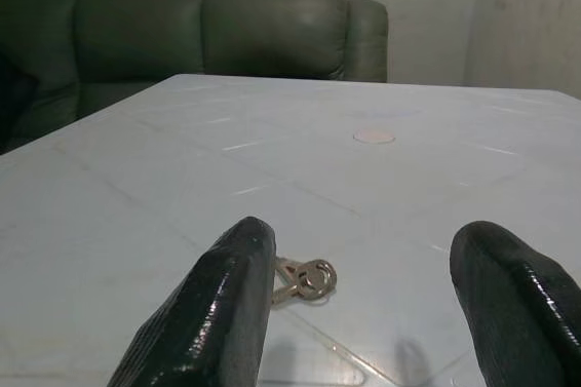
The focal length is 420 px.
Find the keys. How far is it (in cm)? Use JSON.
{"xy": [305, 278], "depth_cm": 24.6}
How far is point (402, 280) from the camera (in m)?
0.253
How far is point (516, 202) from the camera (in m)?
0.357
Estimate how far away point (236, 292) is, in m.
0.069
